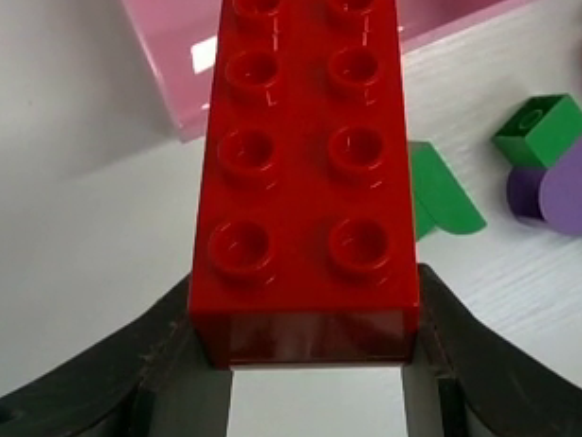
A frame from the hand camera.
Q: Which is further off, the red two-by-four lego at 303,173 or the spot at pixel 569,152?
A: The spot at pixel 569,152 is deeper.
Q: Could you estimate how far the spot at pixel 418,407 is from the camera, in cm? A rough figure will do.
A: The depth is 11 cm.
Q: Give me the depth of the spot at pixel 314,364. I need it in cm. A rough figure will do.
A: 12 cm.
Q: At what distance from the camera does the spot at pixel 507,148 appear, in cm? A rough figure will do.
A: That's 35 cm.
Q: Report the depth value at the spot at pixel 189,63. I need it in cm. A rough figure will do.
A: The spot at pixel 189,63 sits about 32 cm away.
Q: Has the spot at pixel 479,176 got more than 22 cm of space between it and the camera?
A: Yep.
